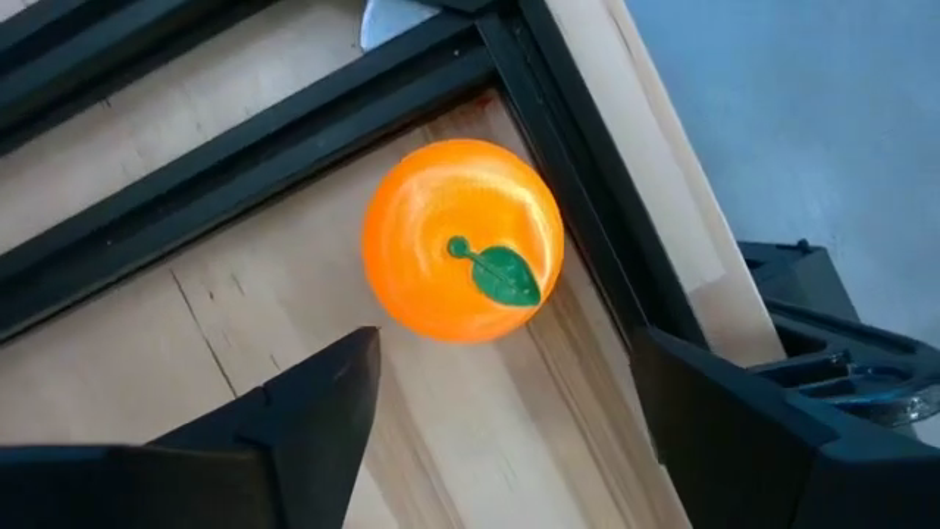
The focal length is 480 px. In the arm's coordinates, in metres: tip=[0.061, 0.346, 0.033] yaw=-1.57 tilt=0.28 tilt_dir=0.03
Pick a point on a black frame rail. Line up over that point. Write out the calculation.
Black frame rail: at (572, 134)
Spot straight below the gripper: (516, 348)
Gap right in the picture ≈ 0.017 m
Gap up in the picture ≈ 0.054 m
Picture right, in the arm's axes = (cos(yaw), sin(yaw)) = (cos(-1.57), sin(-1.57)) = (0.001, -1.000)
Picture up, in the arm's axes = (-sin(yaw), cos(yaw)) = (1.000, 0.001)
Move = gap right · picture right + gap up · picture up = 0.017 · (0.001, -1.000) + 0.054 · (1.000, 0.001) = (0.054, -0.017) m
New position = tip + move = (0.061, 0.346) + (0.054, -0.017) = (0.115, 0.329) m
Length of the move = √(0.054² + (-0.017)²) = 0.057 m
Already lined up (within 0.02 m)? 0.057 ≥ 0.02, so no
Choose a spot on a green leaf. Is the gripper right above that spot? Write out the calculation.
Green leaf: at (464, 241)
Spot straight below the gripper: (516, 348)
Gap right in the picture ≈ -0.011 m
Gap up in the picture ≈ 0.025 m
Picture right, in the arm's axes = (cos(yaw), sin(yaw)) = (cos(-1.57), sin(-1.57)) = (0.001, -1.000)
Picture up, in the arm's axes = (-sin(yaw), cos(yaw)) = (1.000, 0.001)
Move = gap right · picture right + gap up · picture up = -0.011 · (0.001, -1.000) + 0.025 · (1.000, 0.001) = (0.025, 0.011) m
New position = tip + move = (0.061, 0.346) + (0.025, 0.011) = (0.086, 0.357) m
Length of the move = √(0.025² + 0.011²) = 0.027 m
Lined up (within 0.02 m)? 0.027 ≥ 0.02, so no
